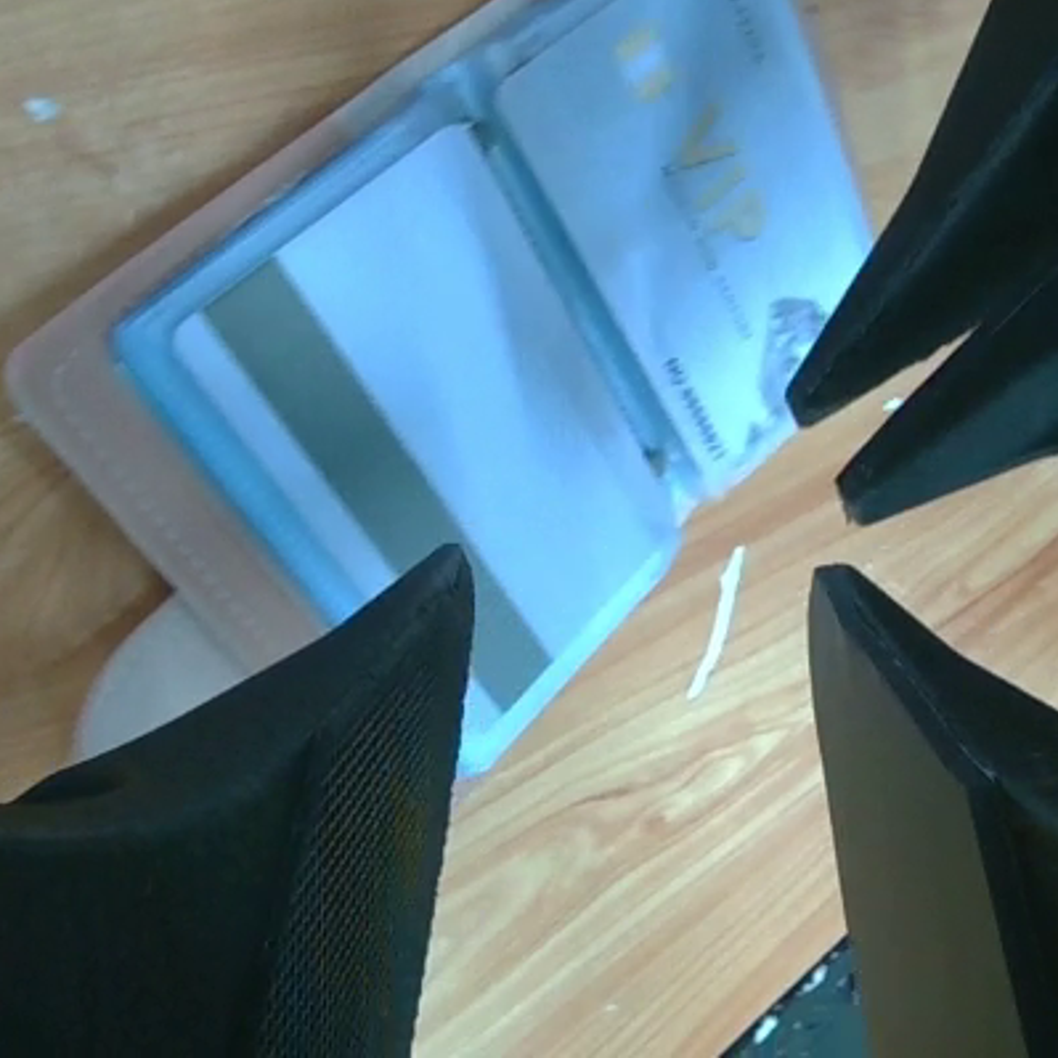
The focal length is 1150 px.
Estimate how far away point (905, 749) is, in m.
0.092
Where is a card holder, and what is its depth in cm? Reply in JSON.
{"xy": [128, 356], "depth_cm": 14.6}
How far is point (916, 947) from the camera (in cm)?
8.8
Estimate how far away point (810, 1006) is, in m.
0.298
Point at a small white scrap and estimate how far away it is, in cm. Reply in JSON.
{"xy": [719, 621], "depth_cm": 24.8}
